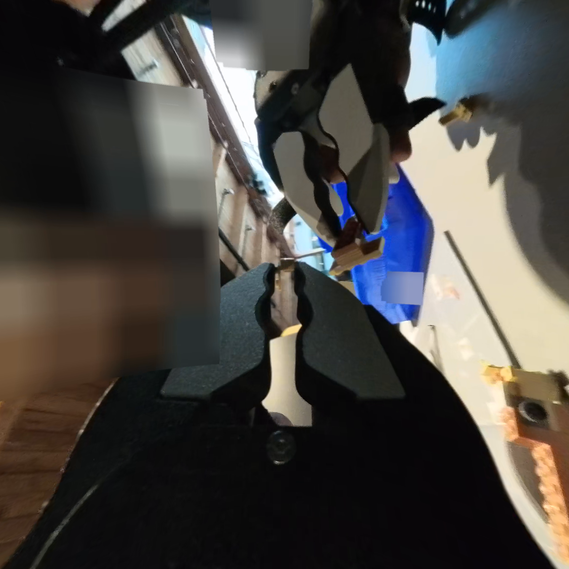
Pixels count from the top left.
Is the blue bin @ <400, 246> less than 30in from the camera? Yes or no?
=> yes
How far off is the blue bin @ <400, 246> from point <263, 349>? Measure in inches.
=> 13.1in
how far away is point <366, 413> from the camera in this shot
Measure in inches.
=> 2.3in
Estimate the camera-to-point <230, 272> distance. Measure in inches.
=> 130.1in
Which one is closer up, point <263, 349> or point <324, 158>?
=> point <263, 349>
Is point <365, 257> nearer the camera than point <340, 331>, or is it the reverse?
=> point <340, 331>
